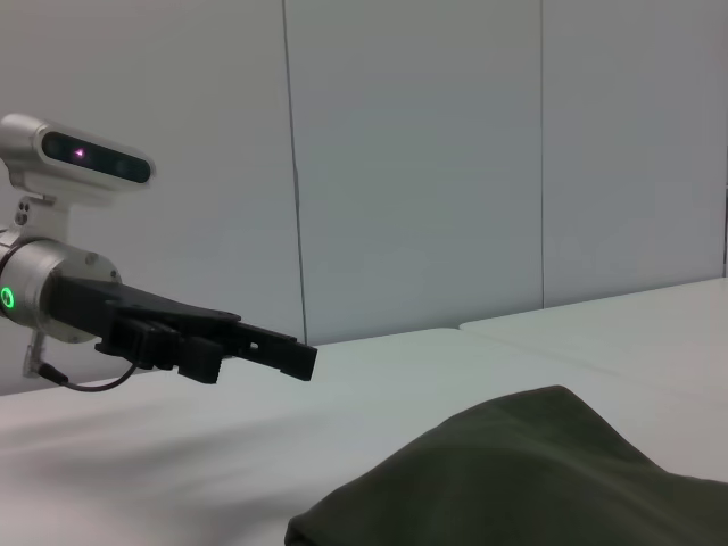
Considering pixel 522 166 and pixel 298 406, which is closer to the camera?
pixel 298 406

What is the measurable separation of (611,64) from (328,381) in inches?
27.05

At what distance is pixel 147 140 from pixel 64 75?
4.07 inches

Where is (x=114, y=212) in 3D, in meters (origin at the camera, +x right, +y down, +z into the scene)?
(-0.284, -0.070, 0.770)

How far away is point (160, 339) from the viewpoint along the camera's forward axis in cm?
38.4

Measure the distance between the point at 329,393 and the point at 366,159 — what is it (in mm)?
348

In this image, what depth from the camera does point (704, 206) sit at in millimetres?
1185

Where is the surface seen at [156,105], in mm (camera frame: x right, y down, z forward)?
(-239, -190, 776)

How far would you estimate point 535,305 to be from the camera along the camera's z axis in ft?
3.47

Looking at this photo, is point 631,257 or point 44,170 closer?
point 44,170

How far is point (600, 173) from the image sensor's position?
42.51 inches

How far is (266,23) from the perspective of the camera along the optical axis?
81.9cm

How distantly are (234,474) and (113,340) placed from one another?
156 millimetres

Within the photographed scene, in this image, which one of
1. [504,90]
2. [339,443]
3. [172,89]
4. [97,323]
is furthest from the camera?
[504,90]

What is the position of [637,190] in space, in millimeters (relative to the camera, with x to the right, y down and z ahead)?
(430, -136, 1118)

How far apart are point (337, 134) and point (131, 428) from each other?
1.464ft

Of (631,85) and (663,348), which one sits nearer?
(663,348)

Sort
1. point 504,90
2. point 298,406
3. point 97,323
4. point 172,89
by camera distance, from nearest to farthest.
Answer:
point 97,323
point 298,406
point 172,89
point 504,90

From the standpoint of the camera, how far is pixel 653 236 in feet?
3.76

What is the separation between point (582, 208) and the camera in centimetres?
107.5

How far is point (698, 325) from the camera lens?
89.1 cm

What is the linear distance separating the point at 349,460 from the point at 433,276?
486mm

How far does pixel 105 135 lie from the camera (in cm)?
75.4
